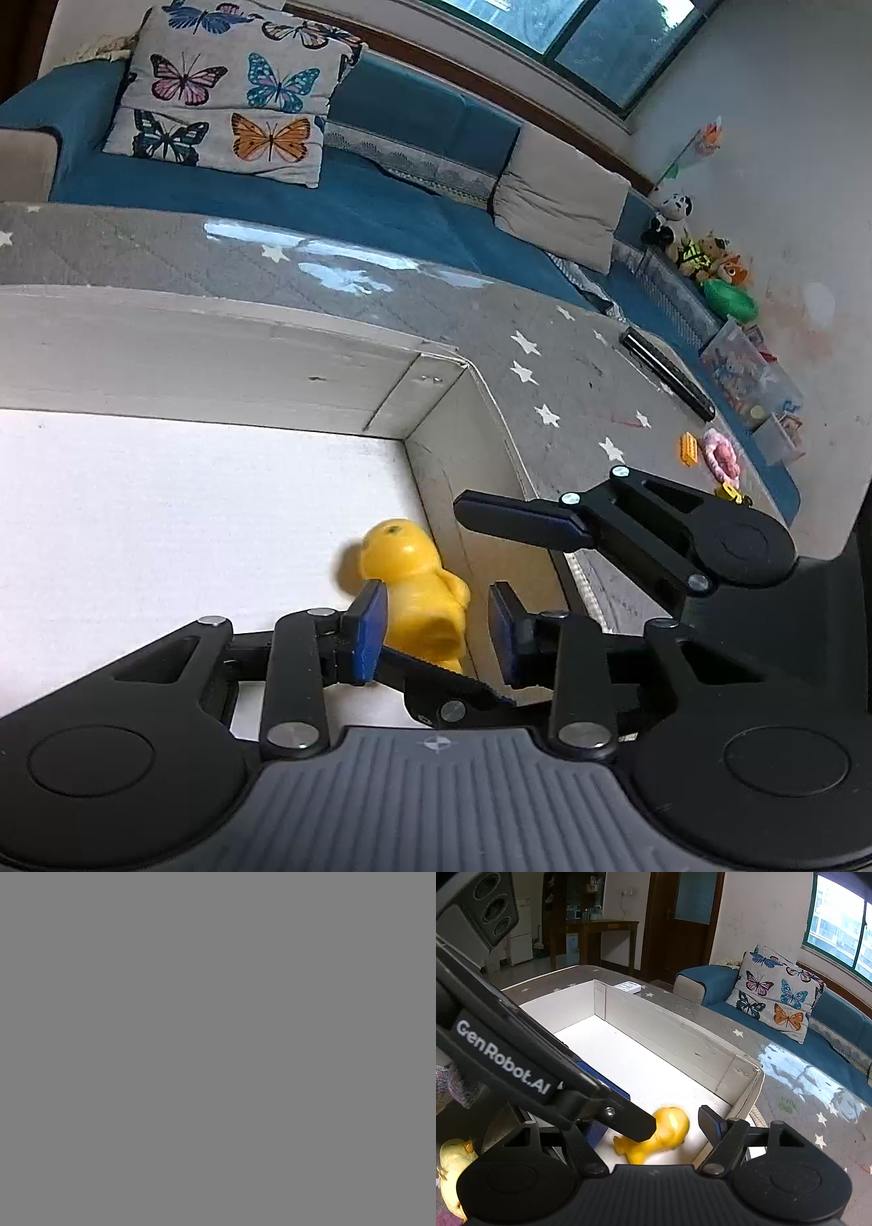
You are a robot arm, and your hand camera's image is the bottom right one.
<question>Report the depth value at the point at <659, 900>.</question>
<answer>1.81 m</answer>
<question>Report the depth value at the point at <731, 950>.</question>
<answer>1.60 m</answer>
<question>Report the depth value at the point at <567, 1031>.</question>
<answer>0.31 m</answer>
